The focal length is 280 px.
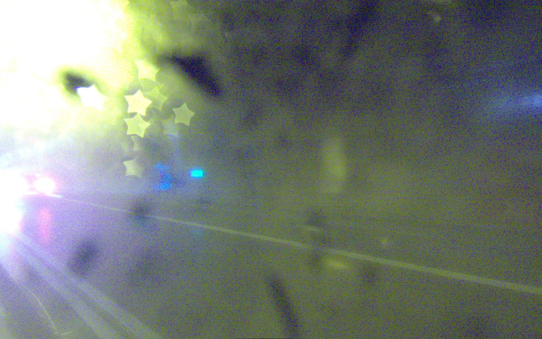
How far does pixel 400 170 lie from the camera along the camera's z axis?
27.3ft

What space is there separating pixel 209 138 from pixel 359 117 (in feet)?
25.8

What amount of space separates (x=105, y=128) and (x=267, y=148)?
1305cm

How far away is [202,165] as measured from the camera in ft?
48.2

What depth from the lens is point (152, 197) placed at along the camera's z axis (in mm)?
15440

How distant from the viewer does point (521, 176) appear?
258 inches

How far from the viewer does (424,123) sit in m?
7.89

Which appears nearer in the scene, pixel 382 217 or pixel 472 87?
pixel 472 87

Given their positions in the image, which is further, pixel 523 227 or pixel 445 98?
pixel 445 98

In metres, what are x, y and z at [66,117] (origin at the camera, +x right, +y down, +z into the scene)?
(-12.19, -3.00, 17.16)

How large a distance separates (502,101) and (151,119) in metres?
16.2

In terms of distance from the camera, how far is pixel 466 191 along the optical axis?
7.21 m

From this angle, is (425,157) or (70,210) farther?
(70,210)

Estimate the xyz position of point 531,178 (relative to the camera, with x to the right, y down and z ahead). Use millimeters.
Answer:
(6038, 218, 6433)

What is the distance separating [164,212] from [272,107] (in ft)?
18.8

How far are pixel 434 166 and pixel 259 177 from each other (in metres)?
6.56

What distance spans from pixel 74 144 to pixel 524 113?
24460 mm

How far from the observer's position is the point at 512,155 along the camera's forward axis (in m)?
6.68

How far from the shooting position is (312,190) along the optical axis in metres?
10.2

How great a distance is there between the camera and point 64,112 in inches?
636

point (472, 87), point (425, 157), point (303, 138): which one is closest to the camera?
point (472, 87)

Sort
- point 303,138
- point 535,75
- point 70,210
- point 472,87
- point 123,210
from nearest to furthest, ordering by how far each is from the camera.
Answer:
point 535,75 → point 472,87 → point 303,138 → point 123,210 → point 70,210

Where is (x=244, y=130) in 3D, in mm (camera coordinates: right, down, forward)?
(-972, -1633, 12491)
